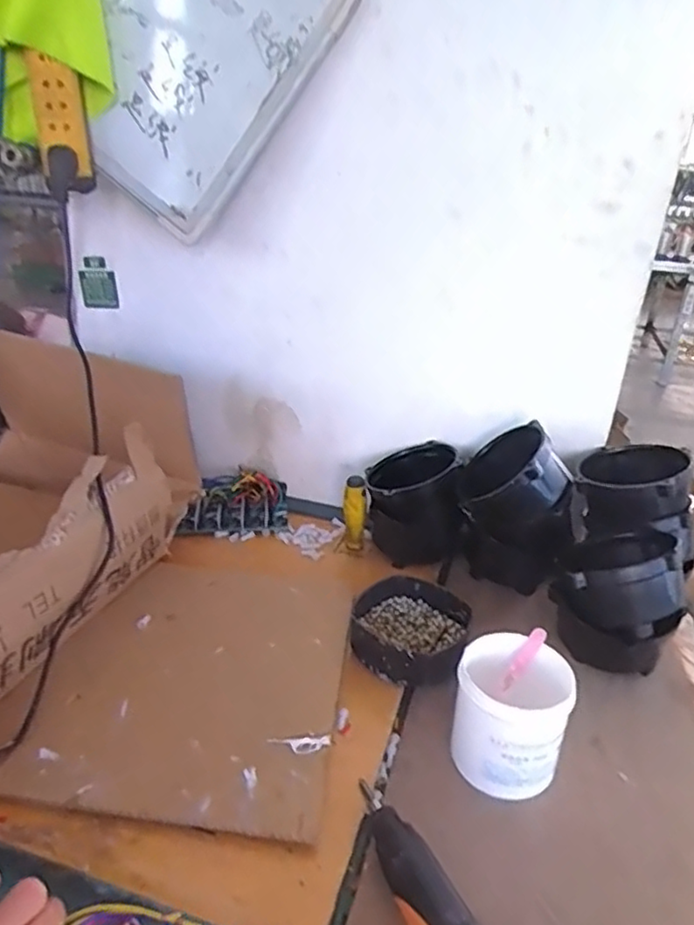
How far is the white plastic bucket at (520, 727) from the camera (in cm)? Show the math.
Edges: (513, 632), (513, 801)
Physical size ~ 14.8 cm
Apparent size = 801 - 632 = 169 px
Focal length ~ 650 px
Distance = focal length * physical size / apparent size = 650 * 14.8 / 169 = 56.9 cm
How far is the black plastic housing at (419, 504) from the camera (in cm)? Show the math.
Edges: (414, 445), (413, 566)
Physical size ~ 16.0 cm
Apparent size = sqrt((414 - 413)**2 + (566 - 445)**2) = 121 px
Distance = focal length * physical size / apparent size = 650 * 16.0 / 121 = 86.0 cm
